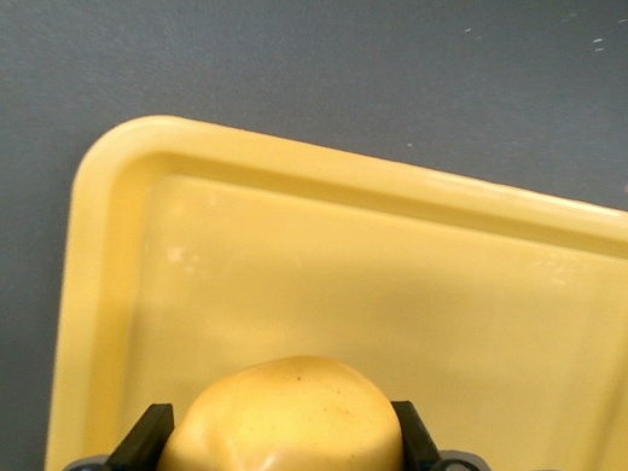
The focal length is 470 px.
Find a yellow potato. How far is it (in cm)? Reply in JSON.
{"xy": [283, 458], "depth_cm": 11.6}
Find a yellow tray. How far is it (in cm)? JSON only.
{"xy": [528, 315], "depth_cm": 26.2}
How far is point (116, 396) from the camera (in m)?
0.23
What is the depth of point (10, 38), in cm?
20.2
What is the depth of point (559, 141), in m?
0.25
